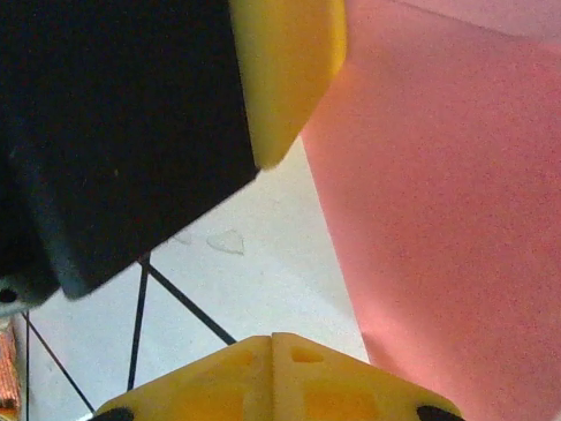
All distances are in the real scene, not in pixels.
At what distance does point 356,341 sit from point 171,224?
0.194ft

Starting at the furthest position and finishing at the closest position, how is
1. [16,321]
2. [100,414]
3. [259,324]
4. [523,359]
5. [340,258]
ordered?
[16,321], [259,324], [340,258], [523,359], [100,414]

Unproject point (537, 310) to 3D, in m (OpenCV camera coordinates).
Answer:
(0.044, 0.017, 0.080)

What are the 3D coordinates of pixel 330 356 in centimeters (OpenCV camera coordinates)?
(0.8, 2.5, 7.9)

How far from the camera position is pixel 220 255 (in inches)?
5.19

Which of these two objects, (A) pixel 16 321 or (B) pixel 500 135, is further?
(A) pixel 16 321

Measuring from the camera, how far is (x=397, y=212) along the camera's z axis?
0.305 feet

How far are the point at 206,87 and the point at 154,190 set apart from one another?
0.016 metres

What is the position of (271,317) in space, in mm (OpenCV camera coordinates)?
(-3, 29, 123)

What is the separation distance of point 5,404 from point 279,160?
0.928 feet

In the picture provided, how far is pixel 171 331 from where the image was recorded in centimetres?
15.7

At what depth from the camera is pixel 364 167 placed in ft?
0.315

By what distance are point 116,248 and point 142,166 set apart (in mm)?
12

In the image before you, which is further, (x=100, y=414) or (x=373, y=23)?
(x=373, y=23)

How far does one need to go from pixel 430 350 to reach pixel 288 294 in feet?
0.121

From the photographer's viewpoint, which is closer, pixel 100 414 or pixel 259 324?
pixel 100 414

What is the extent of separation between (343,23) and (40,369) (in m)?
0.254

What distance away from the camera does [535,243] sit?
0.078m

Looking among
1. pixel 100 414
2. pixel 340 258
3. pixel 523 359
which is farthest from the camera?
pixel 340 258

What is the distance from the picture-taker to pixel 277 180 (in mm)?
112

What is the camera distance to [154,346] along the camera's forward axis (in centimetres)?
16.6

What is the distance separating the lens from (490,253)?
8.3cm

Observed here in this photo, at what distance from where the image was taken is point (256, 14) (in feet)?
0.201
